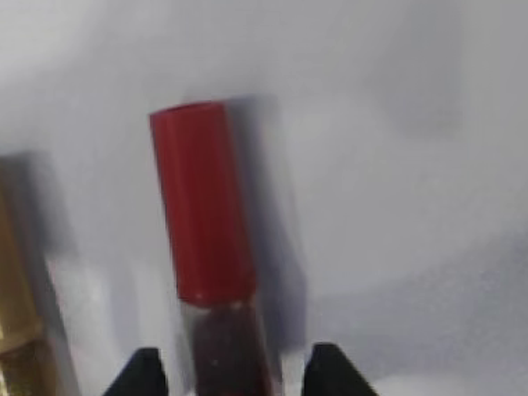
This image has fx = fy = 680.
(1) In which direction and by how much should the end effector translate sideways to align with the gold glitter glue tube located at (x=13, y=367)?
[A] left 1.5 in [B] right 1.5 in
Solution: [A] left 1.5 in
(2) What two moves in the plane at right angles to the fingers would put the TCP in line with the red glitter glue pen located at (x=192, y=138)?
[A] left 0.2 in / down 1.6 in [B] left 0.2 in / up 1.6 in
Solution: [B] left 0.2 in / up 1.6 in
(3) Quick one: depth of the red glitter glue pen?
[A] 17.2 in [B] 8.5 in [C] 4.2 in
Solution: [C] 4.2 in
